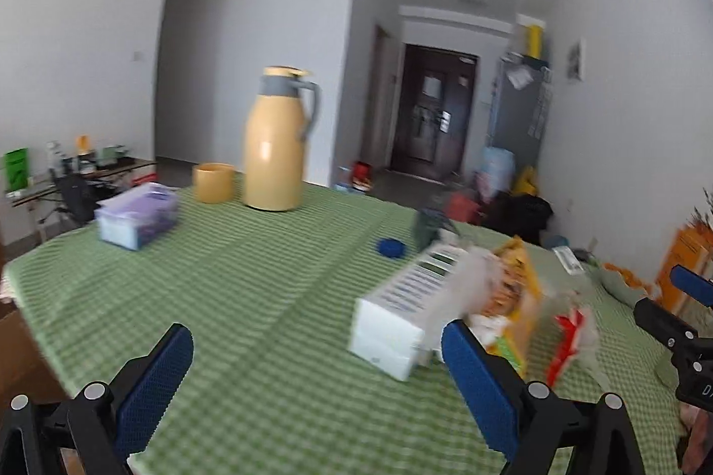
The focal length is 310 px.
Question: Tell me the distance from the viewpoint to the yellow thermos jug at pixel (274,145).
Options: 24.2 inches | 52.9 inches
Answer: 24.2 inches

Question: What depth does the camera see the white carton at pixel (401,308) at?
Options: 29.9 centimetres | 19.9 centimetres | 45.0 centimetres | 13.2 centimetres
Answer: 29.9 centimetres

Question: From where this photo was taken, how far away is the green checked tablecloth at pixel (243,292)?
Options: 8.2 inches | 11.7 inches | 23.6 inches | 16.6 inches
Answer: 16.6 inches

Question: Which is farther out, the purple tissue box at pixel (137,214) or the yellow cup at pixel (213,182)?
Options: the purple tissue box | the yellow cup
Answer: the yellow cup

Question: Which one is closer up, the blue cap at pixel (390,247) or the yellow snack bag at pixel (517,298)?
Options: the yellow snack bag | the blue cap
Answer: the yellow snack bag

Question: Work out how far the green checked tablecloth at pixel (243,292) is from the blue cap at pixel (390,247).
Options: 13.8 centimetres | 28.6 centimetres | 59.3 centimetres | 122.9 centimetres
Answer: 28.6 centimetres

